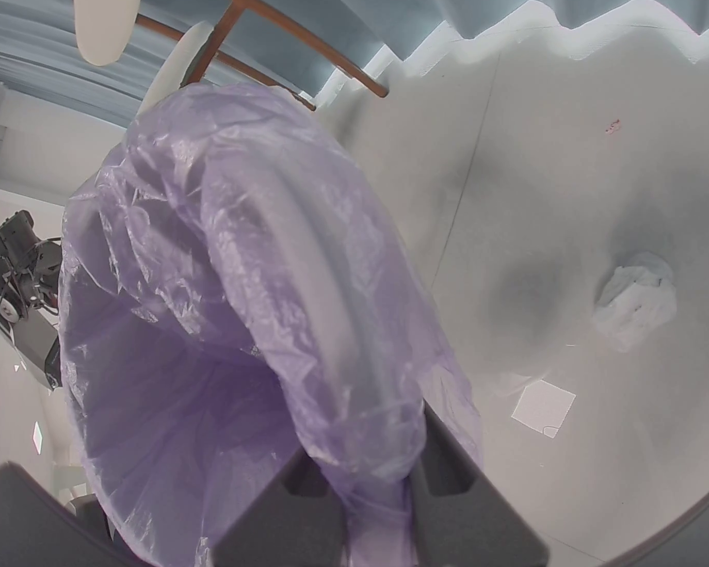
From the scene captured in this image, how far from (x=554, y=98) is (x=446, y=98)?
21.9 cm

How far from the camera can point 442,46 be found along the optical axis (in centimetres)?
46.0

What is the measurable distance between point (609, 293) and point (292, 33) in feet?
2.240

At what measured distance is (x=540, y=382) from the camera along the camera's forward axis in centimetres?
28.8

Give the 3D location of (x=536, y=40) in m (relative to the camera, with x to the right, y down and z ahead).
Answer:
(0.331, -0.448, 0.302)

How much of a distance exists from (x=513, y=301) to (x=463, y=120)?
1.103ft

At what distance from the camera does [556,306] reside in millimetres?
286

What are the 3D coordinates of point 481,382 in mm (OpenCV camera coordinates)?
(179, 145, 347)

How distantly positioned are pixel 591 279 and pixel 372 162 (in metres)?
0.490

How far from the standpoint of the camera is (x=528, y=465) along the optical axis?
0.278m

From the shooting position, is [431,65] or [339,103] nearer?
[431,65]

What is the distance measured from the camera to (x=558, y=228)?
289 mm

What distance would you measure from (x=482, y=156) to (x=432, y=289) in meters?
0.239

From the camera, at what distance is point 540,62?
11.87 inches

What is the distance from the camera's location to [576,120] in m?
0.266

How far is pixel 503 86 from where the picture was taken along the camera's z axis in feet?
1.158

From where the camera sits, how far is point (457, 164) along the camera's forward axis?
1.351ft

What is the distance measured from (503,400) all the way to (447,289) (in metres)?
0.186

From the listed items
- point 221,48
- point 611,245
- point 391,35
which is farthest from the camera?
point 221,48

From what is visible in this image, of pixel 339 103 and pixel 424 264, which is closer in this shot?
pixel 424 264

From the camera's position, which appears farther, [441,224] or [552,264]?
[441,224]

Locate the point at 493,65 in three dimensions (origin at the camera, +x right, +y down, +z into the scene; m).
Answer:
(0.261, -0.418, 0.369)

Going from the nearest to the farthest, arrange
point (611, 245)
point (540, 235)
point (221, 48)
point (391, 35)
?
point (611, 245) < point (540, 235) < point (391, 35) < point (221, 48)
